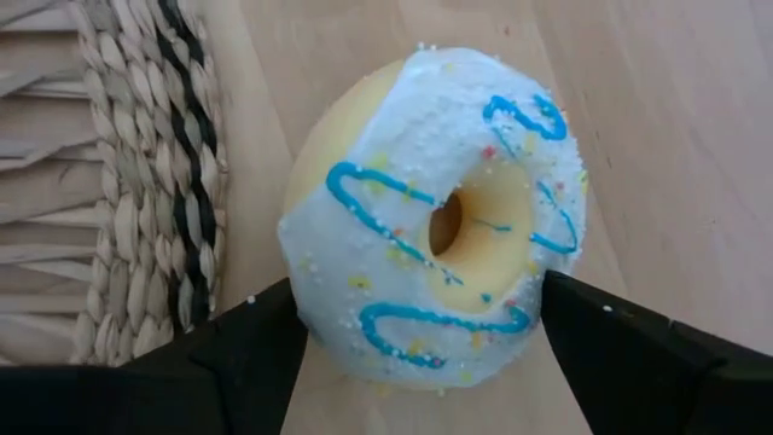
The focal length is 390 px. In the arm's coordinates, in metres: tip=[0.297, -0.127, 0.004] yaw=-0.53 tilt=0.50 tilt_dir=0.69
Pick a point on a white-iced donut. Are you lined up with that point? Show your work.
White-iced donut: pixel (443, 137)
Where the gripper would land: (426, 286)
Gap right in the picture: about -0.006 m (measured in the arm's xy plane; from this camera angle, the point appears right of the landing spot)
Gap up in the picture: about 0.031 m
Picture right, in the arm's axes = (cos(yaw), sin(yaw)) = (cos(-0.53), sin(-0.53)) = (0.863, -0.506)
Picture up, in the arm's axes = (-sin(yaw), cos(yaw)) = (0.506, 0.863)
Move = gap right * picture right + gap up * picture up = -0.006 * (0.863, -0.506) + 0.031 * (0.506, 0.863) = (0.011, 0.030) m
New position = tip + move = (0.297, -0.127) + (0.011, 0.030) = (0.308, -0.097) m
Distance to move = sqrt(0.011^2 + 0.030^2) = 0.032 m
Lined up (within 0.02 m)? 0.032 >= 0.02, so no
